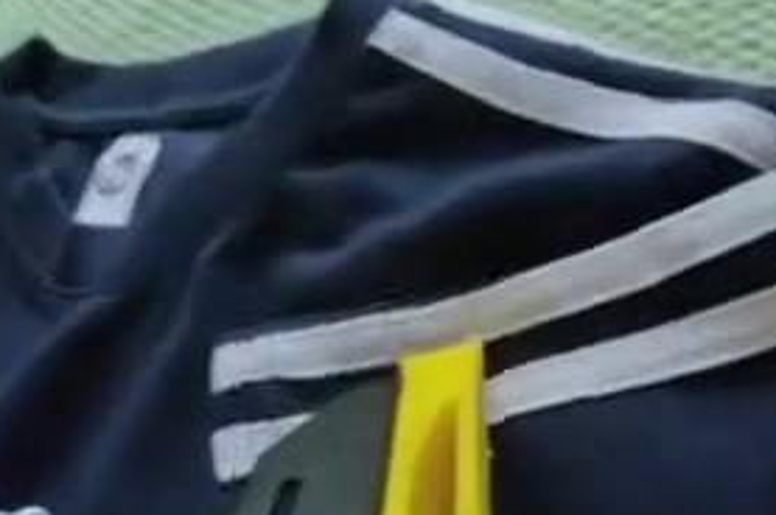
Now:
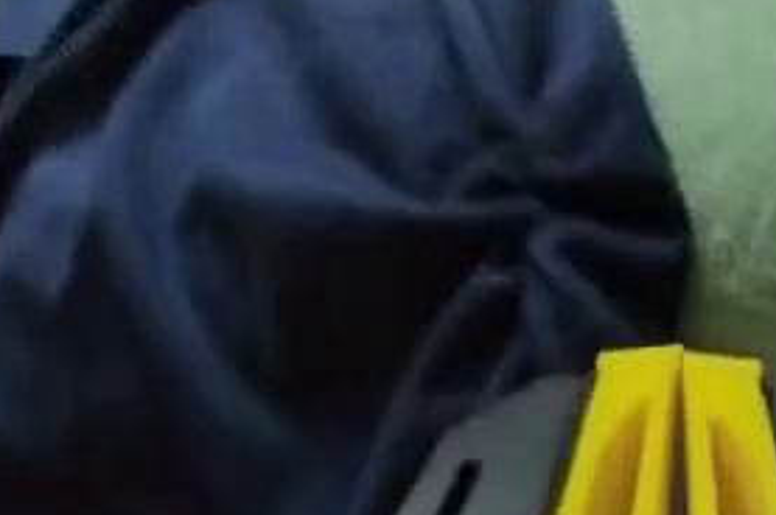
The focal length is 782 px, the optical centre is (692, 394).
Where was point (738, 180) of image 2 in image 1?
out of view
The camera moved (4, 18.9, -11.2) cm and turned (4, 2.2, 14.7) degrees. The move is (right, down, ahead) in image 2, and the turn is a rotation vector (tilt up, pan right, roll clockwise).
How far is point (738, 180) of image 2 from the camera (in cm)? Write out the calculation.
In image 1: out of view, so can't triangulate
Depth ≈ 23.3 cm
